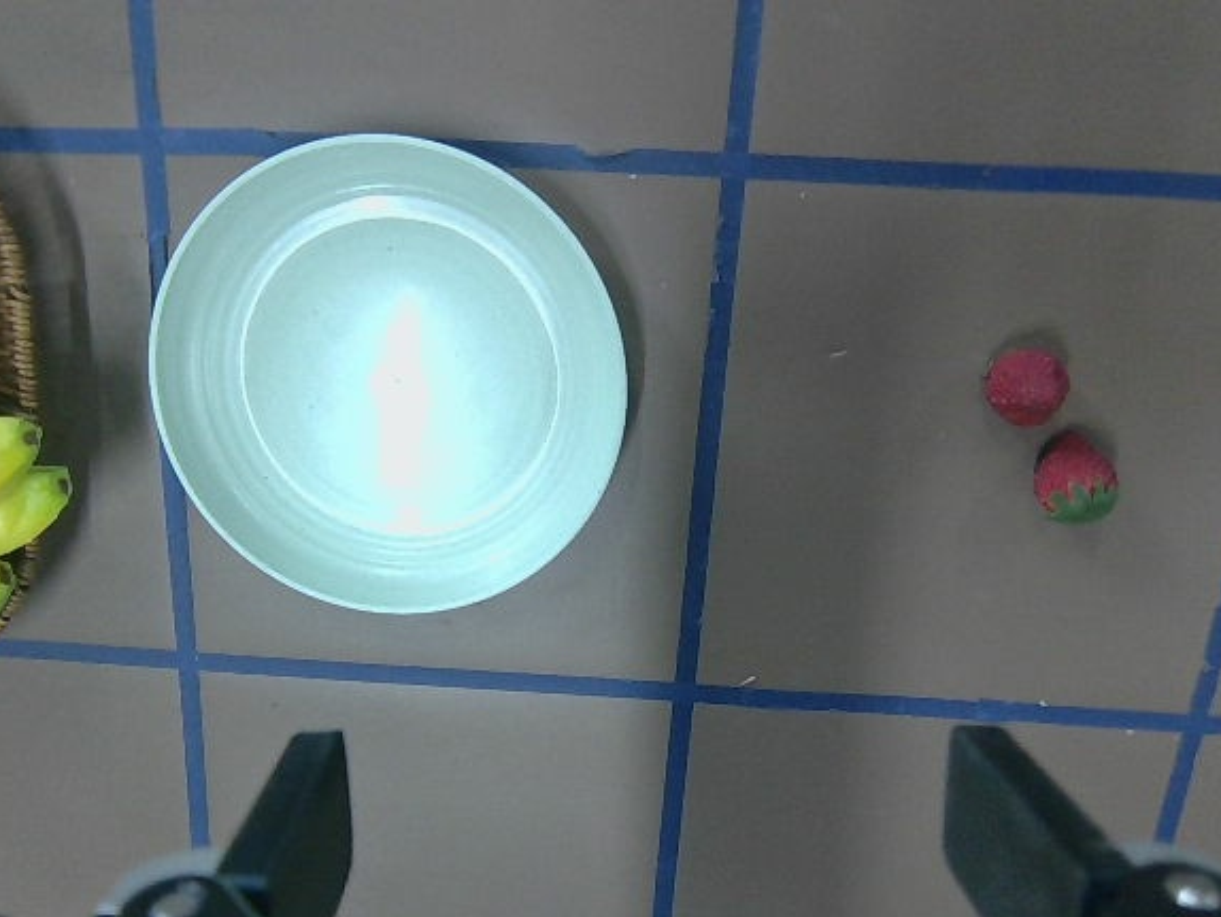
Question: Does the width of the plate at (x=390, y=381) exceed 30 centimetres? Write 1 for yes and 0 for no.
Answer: 0

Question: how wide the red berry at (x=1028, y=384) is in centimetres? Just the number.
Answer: 3.0

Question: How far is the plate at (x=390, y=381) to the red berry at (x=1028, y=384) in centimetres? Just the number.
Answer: 26.3

